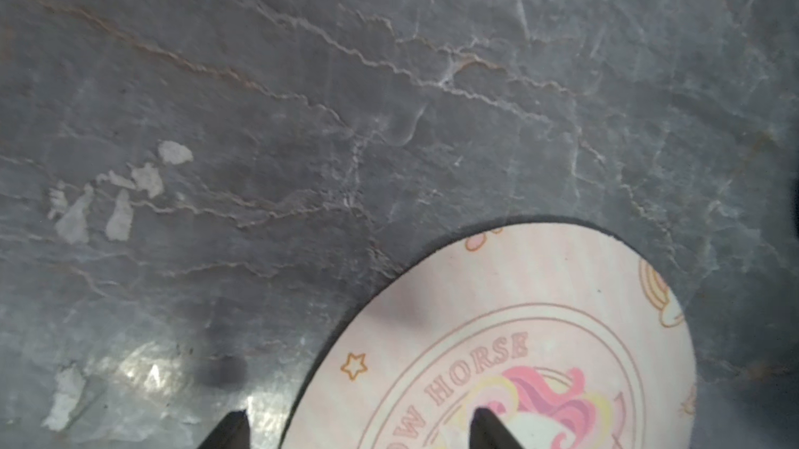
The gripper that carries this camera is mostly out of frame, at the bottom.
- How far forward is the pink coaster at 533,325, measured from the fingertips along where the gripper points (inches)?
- 1.5 inches
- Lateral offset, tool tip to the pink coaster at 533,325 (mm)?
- Right: 66 millimetres
